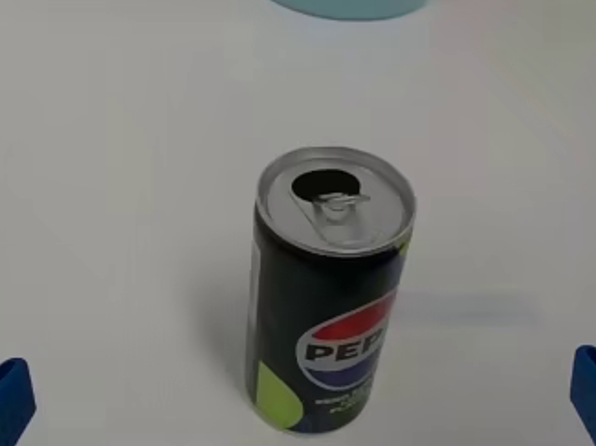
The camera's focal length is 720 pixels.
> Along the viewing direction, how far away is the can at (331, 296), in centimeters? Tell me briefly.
The can at (331, 296) lies at roughly 22.8 cm from the camera.
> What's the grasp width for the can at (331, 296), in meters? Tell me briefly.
The can at (331, 296) has a width of 0.050 m.
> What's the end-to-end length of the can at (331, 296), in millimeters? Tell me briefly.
At full length, the can at (331, 296) measures close to 112 mm.
